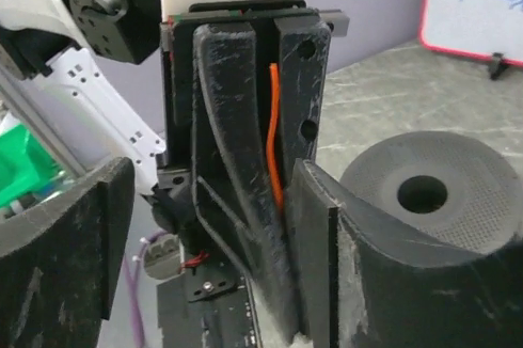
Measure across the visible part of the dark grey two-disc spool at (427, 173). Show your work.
Physical size ≈ 18.6 cm
Endpoints: (374, 145), (520, 223)
Size in the image = √((520 − 374)² + (223 − 145)²) = 166 px
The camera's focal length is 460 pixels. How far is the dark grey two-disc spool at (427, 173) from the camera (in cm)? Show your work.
Depth = focal length × physical size / size in the image = 460 × 18.6 / 166 = 51.5 cm
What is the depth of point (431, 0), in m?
0.76
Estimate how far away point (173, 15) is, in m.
0.18
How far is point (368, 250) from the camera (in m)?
0.08
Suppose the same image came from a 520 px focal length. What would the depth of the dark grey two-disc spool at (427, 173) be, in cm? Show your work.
Depth = focal length × physical size / size in the image = 520 × 18.6 / 166 = 58.3 cm
